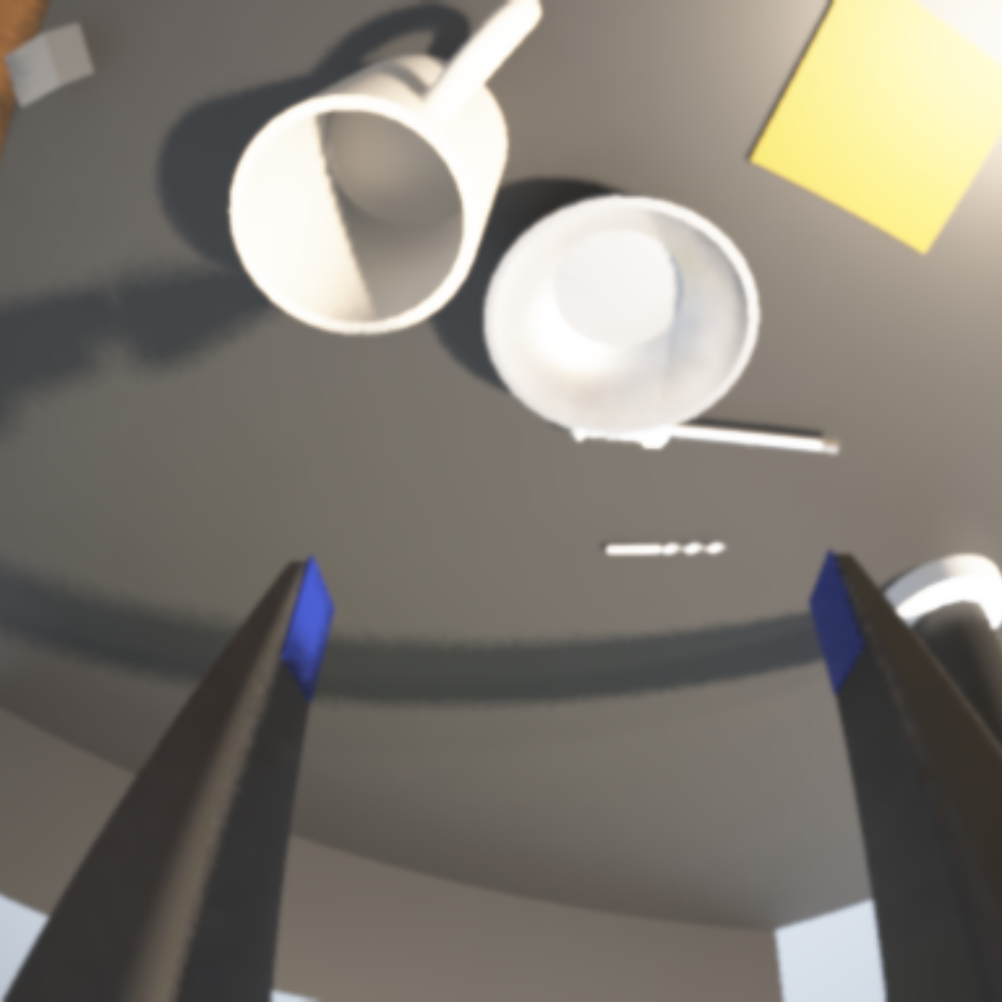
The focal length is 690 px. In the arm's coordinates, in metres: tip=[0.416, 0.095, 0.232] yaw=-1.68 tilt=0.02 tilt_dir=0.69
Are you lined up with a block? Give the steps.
Block: pixel (48, 63)
Where the gripper would land: (572, 223)
Error right in the image ~ -0.187 m
Error up in the image ~ 0.091 m
Image right, in the arm's axes = (cos(yaw), sin(yaw)) = (cos(-1.68), sin(-1.68)) = (-0.109, -0.994)
Image up, in the arm's axes = (-sin(yaw), cos(yaw)) = (0.994, -0.109)
Move = error right * image right + error up * image up = -0.187 * (-0.109, -0.994) + 0.091 * (0.994, -0.109) = (0.111, 0.176) m
Goal = tip + move = (0.416, 0.095) + (0.111, 0.176) = (0.527, 0.271) m
Distance to move = sqrt(0.111**2 + 0.176**2) = 0.208 m
Lined up (within 0.02 m)? 0.208 >= 0.02, so no
